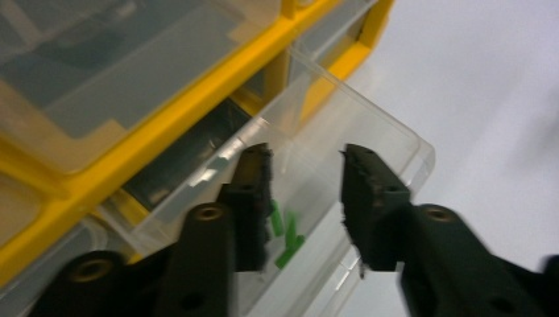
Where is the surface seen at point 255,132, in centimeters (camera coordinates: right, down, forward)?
(-1.2, -1.2, 13.6)

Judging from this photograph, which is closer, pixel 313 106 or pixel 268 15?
pixel 268 15

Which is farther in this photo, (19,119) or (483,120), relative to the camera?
(483,120)

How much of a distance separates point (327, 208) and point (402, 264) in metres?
0.143

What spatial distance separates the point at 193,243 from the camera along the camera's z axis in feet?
0.203

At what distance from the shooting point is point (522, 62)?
0.305 metres

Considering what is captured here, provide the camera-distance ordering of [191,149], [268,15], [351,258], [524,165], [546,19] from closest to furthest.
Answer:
[351,258]
[268,15]
[191,149]
[524,165]
[546,19]

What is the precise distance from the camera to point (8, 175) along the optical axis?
77mm

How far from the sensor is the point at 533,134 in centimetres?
26.7

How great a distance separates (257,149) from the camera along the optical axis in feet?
0.354

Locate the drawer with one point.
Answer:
(373, 130)

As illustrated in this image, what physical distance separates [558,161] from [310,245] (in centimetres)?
24.1

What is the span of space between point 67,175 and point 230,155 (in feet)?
0.183

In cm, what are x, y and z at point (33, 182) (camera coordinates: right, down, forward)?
(-7.1, 0.7, 8.2)

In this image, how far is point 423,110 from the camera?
10.63 inches

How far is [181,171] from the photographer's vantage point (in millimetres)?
219

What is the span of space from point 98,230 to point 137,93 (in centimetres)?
5.6

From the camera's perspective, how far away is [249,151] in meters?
0.107
